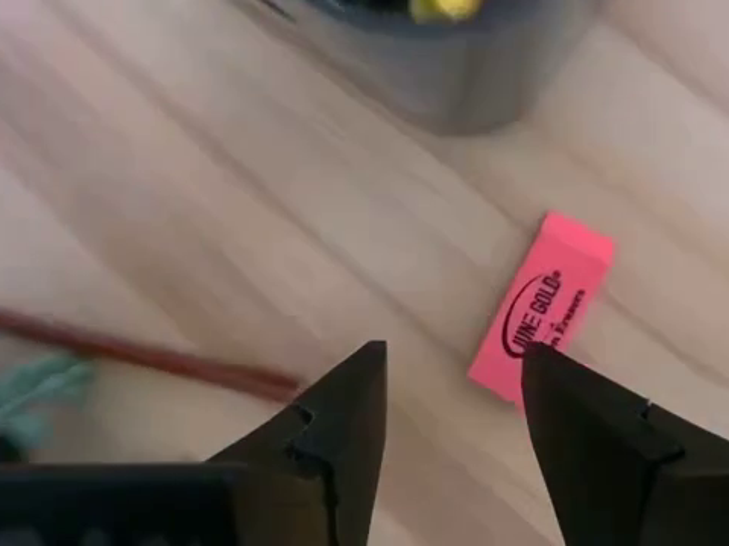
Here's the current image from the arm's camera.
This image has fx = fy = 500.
Would a small pan to the left move the pink-red eraser closer to the edge of the picture?
Yes.

Swinging the camera to the left, is the pink-red eraser lost from view earlier or later than the middle of the current shot?
Earlier.

